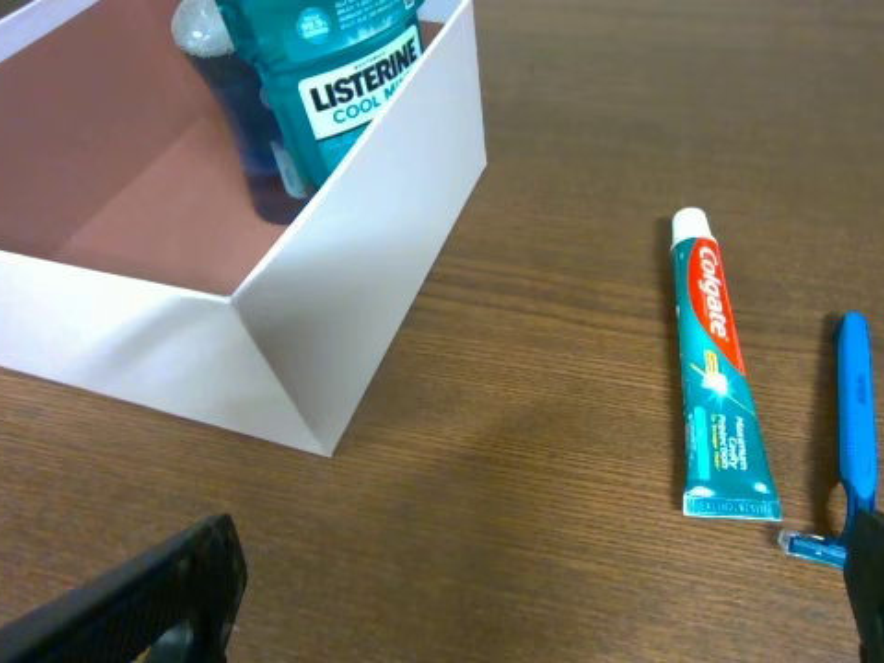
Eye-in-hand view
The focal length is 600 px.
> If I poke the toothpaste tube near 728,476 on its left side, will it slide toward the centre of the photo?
no
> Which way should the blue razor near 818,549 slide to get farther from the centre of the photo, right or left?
right
